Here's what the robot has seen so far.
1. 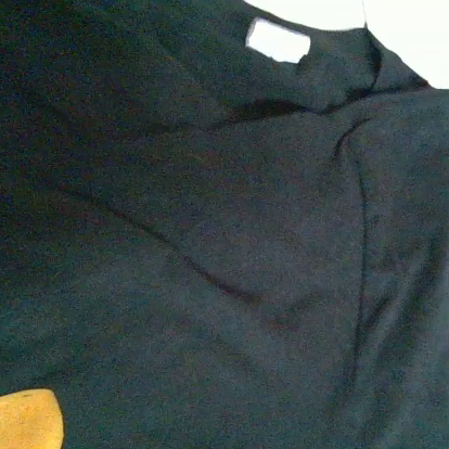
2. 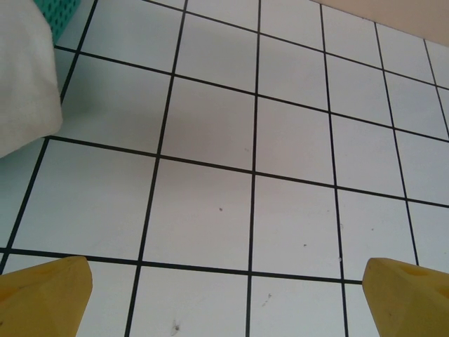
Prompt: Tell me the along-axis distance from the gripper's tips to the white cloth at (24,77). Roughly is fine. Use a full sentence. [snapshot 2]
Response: Along the tool axis, the white cloth at (24,77) sits beyond the tool tip by 10 cm.

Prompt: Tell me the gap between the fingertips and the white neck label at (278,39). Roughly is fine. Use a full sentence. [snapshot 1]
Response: The Euclidean distance from the gripper fingertips to the white neck label at (278,39) is 20 cm.

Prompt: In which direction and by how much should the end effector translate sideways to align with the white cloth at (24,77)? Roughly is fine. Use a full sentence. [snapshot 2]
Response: Relative to the jaws, the side-to-side position of the white cloth at (24,77) is 12 cm left.

